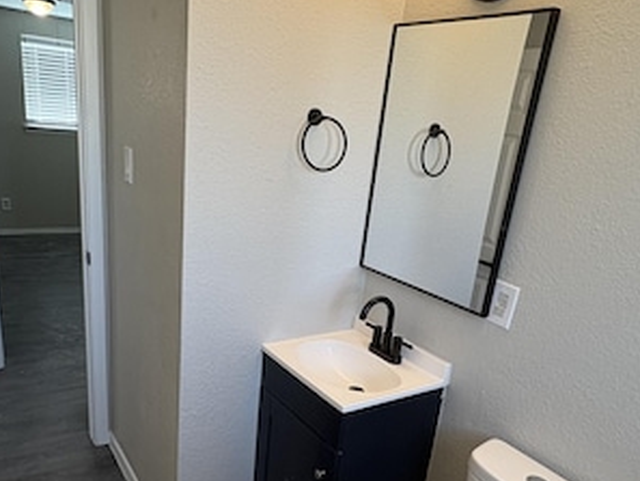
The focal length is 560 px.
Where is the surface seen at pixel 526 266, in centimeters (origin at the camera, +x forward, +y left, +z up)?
(150, -54, -8)

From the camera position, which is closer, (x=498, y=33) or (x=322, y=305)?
(x=498, y=33)

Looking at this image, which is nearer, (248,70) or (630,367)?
(630,367)

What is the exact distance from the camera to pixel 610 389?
131 centimetres

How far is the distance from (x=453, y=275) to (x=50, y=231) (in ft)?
18.5

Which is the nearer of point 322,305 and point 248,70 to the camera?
point 248,70

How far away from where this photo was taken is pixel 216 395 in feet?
5.79

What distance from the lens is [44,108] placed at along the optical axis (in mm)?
5866

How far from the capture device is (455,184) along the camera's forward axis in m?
1.65

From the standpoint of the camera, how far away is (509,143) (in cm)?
153

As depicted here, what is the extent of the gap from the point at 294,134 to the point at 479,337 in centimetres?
80

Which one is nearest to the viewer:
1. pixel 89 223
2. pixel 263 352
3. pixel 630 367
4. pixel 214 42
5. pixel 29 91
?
pixel 630 367

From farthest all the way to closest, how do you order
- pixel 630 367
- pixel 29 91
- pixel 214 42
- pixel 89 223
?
pixel 29 91 → pixel 89 223 → pixel 214 42 → pixel 630 367

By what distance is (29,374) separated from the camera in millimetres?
3009

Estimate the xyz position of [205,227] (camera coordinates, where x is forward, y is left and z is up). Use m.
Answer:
(1.61, 0.33, 0.03)

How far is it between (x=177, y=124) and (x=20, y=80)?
4.97 m

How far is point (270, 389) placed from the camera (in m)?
1.78

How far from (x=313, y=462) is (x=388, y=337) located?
47 centimetres

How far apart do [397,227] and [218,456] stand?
38.4 inches

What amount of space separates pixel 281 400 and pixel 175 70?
1.01 m

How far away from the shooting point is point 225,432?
1.82 meters

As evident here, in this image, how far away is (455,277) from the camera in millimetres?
1650

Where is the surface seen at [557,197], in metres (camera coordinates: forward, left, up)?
(1.44, -0.59, 0.09)
